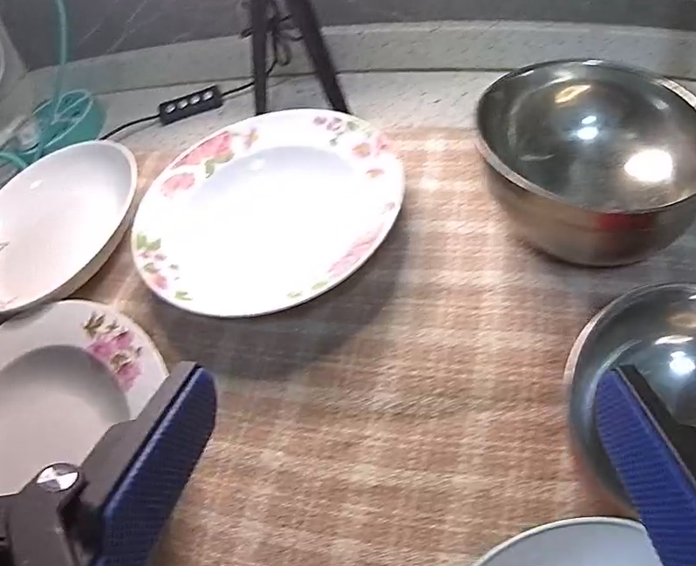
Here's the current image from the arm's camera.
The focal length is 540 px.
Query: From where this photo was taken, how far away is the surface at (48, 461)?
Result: It's roughly 282 mm from the lens.
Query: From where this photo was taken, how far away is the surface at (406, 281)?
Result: It's roughly 312 mm from the lens.
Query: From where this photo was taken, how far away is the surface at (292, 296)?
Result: It's roughly 289 mm from the lens.
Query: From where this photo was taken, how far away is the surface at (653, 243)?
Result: It's roughly 244 mm from the lens.
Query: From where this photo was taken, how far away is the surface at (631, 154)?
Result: It's roughly 292 mm from the lens.
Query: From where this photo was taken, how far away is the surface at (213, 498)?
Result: It's roughly 259 mm from the lens.
